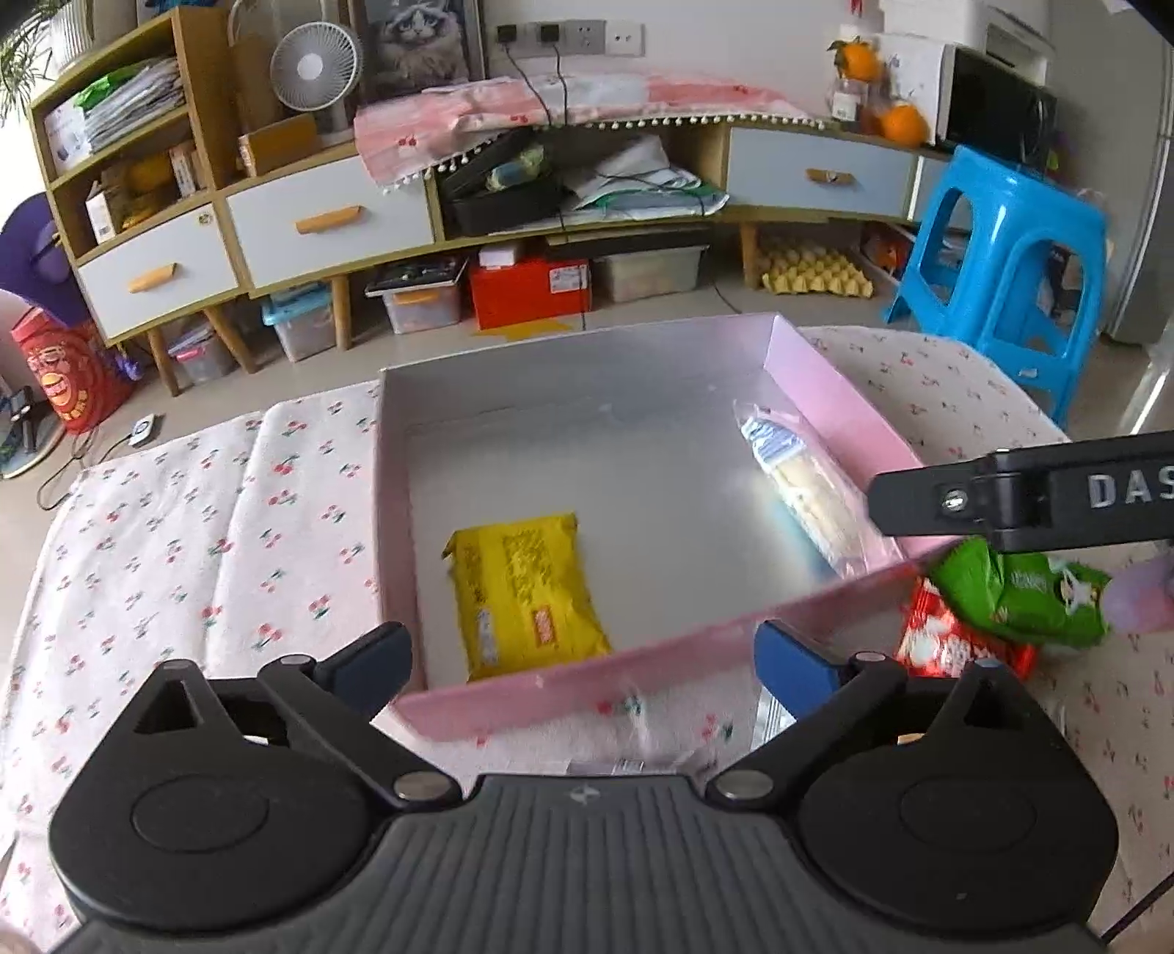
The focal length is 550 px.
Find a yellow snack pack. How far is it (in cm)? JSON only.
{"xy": [525, 591], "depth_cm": 21.1}
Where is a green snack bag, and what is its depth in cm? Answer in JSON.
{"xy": [1021, 588], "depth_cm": 17.7}
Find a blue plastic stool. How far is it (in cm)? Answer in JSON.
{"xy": [1006, 272], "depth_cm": 63.3}
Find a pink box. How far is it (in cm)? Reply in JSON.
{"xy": [661, 654], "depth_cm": 18.0}
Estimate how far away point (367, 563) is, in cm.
25.2
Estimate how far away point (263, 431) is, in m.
0.33
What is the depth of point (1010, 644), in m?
0.18
